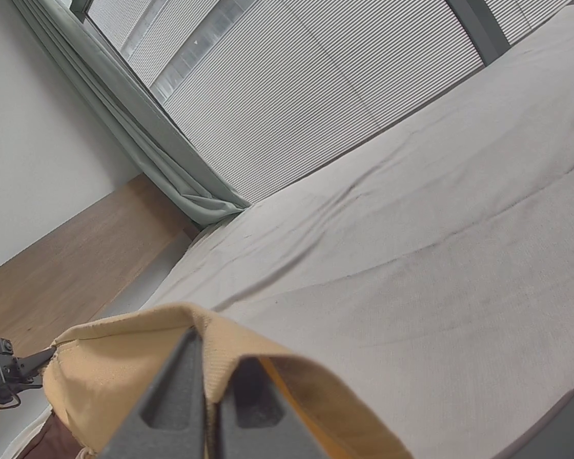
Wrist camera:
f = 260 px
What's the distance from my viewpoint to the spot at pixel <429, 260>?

About 38.2 cm.

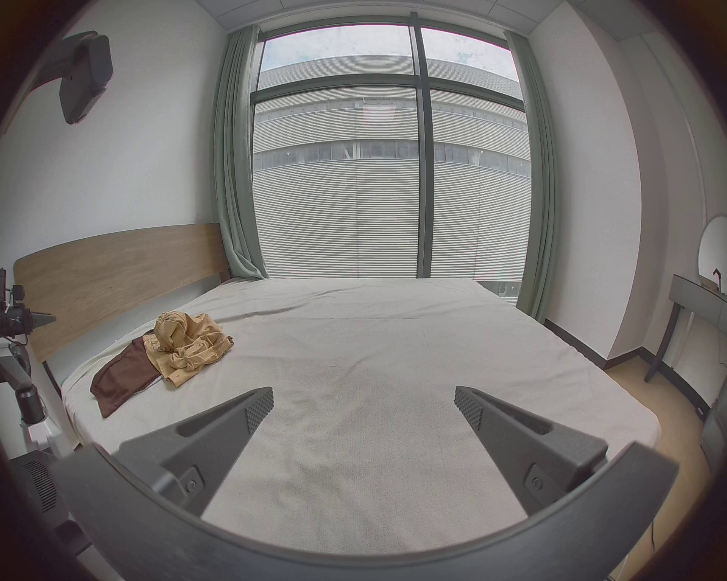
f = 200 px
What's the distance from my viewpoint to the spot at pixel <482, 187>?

About 126.3 cm.

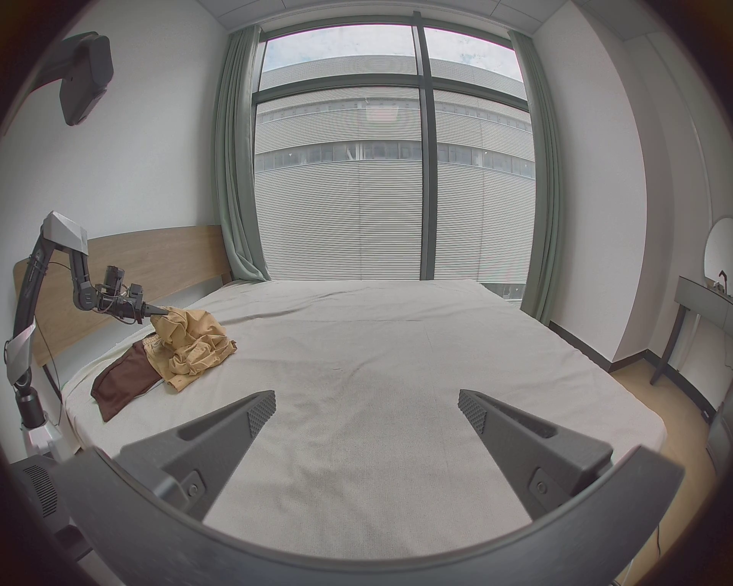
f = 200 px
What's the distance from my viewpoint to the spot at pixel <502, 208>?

About 129.1 cm.

